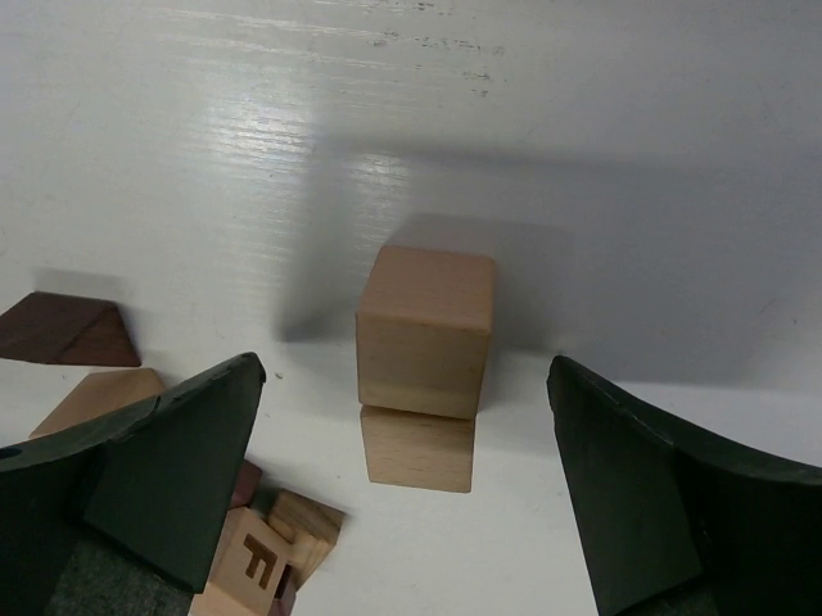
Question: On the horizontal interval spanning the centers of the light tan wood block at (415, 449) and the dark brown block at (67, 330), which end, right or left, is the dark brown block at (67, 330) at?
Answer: left

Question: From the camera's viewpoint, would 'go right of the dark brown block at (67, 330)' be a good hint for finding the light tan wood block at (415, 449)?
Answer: yes

